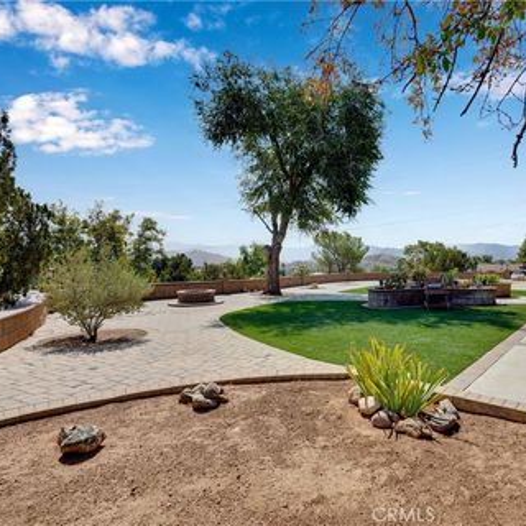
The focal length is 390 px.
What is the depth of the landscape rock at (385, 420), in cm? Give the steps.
Edge pixels: (369, 419), (400, 419)
Real size: about 28.5 cm
Size in the image = 400 - 369 = 31 px
Depth = focal length * real size / size in the image = 390 * 28.5 / 31 = 358.5 cm
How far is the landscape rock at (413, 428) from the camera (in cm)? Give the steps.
Edge pixels: (393, 424), (434, 433)
Real size: about 37.2 cm
Size in the image = sqrt((434 - 393)^2 + (433 - 424)^2) = 42 px
Depth = focal length * real size / size in the image = 390 * 37.2 / 42 = 345.4 cm
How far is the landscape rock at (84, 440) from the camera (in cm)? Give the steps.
Edge pixels: (57, 441), (105, 438)
Real size: about 40.4 cm
Size in the image = sqrt((105 - 57)^2 + (441 - 438)^2) = 48 px
Depth = focal length * real size / size in the image = 390 * 40.4 / 48 = 328.2 cm
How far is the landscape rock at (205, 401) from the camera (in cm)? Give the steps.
Edge pixels: (190, 403), (220, 403)
Real size: about 32.0 cm
Size in the image = 220 - 190 = 30 px
Depth = focal length * real size / size in the image = 390 * 32.0 / 30 = 416.0 cm
